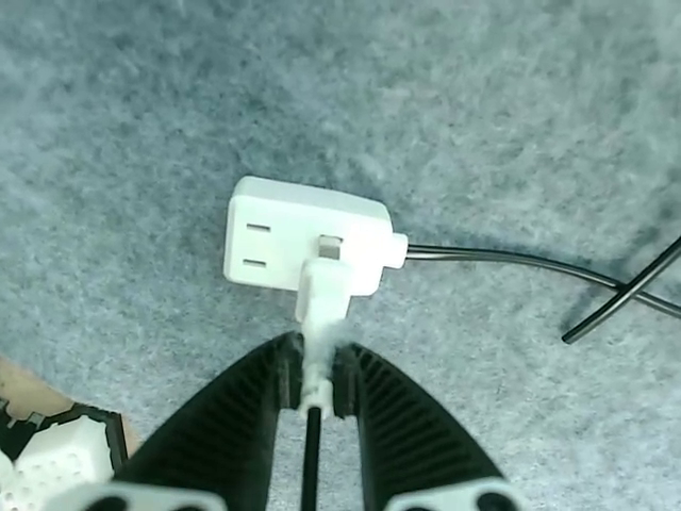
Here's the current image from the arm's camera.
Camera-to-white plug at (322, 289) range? 13.4cm
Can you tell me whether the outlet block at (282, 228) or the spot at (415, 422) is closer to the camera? the spot at (415, 422)
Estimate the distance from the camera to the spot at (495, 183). 17.2cm
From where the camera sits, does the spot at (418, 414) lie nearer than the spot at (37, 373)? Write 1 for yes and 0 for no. 1
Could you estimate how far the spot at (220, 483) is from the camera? 8.1cm
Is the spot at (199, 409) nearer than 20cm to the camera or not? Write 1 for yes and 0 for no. 1
